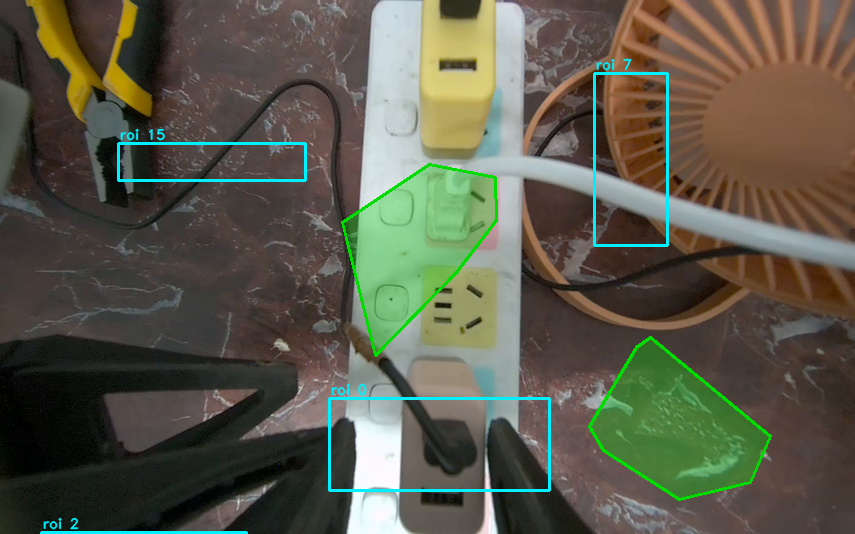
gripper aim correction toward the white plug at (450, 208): right 11 millimeters / up 52 millimeters
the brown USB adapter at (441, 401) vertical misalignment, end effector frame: up 13 millimeters
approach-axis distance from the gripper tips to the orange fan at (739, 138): 59 millimeters
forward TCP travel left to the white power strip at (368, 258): 65 millimeters
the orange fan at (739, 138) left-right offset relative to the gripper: right 119 millimeters
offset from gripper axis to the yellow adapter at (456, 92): right 11 millimeters / up 91 millimeters
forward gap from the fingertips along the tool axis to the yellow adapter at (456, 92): 51 millimeters
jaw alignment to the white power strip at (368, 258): left 26 millimeters / up 26 millimeters
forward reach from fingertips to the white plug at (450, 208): 55 millimeters
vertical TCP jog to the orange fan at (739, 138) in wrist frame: up 77 millimeters
